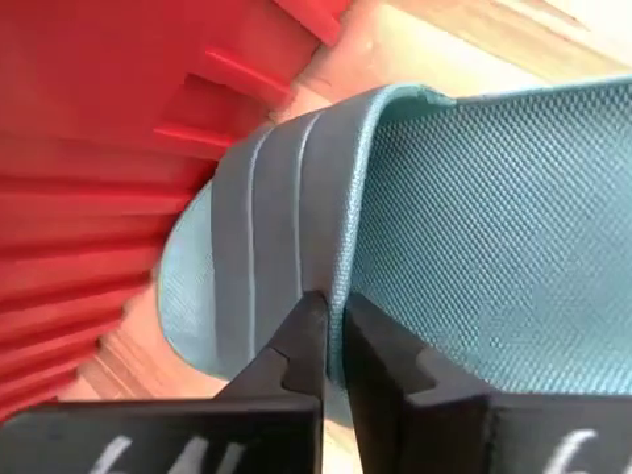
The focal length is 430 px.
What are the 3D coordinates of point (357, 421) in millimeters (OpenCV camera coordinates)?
(8, 37, 85)

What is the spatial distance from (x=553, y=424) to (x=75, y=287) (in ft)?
0.638

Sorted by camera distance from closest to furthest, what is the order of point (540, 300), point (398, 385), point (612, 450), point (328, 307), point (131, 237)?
1. point (612, 450)
2. point (398, 385)
3. point (328, 307)
4. point (540, 300)
5. point (131, 237)

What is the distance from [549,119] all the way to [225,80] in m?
0.104

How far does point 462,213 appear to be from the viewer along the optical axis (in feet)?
0.457

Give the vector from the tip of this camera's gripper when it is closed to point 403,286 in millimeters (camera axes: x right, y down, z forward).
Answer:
(24, -2, 37)

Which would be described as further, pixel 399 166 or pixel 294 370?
pixel 399 166

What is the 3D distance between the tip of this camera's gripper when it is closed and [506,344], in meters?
0.063

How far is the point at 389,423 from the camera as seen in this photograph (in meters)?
0.066

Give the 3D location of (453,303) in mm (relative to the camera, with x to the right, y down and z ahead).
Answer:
(45, 22, 141)

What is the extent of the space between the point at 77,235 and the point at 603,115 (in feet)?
0.582

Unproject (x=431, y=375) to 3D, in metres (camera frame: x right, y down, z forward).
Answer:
(0.017, 0.021, 0.065)

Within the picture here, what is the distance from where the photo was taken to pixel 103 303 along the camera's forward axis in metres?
0.209

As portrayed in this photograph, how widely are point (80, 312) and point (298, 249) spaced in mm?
141

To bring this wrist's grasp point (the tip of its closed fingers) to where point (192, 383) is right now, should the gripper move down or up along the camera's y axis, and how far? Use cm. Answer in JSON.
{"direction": "down", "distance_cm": 6.0}

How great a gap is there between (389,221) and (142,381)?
180 millimetres

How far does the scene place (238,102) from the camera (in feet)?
0.541

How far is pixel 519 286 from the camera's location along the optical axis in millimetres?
136

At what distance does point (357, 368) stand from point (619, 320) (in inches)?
3.66

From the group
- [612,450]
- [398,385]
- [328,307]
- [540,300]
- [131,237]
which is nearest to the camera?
[612,450]

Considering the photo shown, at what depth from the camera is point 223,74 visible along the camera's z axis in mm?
144

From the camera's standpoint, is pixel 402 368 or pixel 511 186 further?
pixel 511 186

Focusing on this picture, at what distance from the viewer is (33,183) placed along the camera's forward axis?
0.120 metres

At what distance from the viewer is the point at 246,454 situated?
1.41 inches

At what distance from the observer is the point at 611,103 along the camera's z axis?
0.411 feet

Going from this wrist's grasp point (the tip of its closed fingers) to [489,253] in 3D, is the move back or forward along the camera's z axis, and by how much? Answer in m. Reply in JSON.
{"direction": "forward", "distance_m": 0.028}

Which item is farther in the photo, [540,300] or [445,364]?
[540,300]
